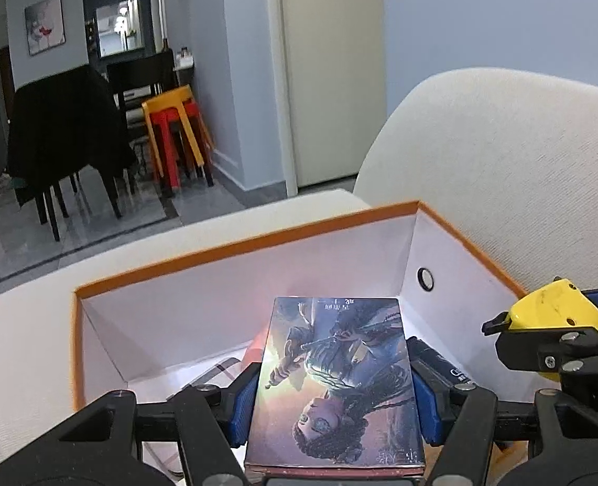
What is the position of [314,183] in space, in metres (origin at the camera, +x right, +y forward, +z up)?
(0.076, 2.031, 0.312)

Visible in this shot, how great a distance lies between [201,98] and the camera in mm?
2238

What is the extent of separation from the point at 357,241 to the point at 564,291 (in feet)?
0.630

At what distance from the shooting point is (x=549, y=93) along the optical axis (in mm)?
302

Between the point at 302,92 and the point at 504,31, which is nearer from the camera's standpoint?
the point at 504,31

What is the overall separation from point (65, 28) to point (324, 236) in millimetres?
4453

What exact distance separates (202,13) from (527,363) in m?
2.184

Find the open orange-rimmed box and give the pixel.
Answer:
[242,246]

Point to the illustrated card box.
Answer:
(334, 378)

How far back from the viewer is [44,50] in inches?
123.83

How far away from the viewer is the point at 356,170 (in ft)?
6.871

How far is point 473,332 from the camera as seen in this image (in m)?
0.299

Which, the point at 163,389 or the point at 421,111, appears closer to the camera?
the point at 163,389

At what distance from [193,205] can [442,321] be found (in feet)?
5.911

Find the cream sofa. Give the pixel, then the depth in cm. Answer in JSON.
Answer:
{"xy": [573, 179], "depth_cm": 27.3}

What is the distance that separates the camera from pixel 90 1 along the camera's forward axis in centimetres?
335.8

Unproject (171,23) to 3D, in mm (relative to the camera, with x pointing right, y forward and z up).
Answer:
(-1036, 2640, 1742)

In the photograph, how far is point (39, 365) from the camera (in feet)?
0.949

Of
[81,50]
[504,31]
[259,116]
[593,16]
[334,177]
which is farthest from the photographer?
[81,50]

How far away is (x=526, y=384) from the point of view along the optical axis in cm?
24.5
